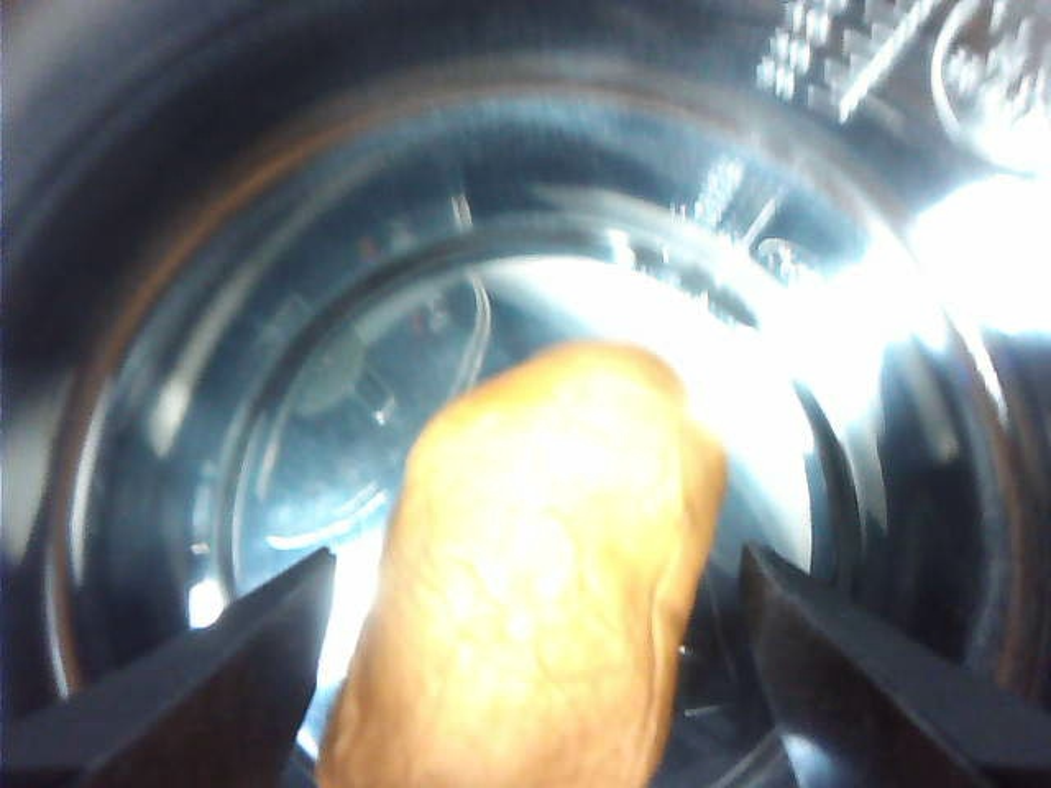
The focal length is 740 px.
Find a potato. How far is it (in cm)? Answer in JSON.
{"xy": [546, 550], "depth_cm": 9.5}
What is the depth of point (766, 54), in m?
0.123
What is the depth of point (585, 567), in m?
0.094
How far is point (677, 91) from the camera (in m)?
0.138
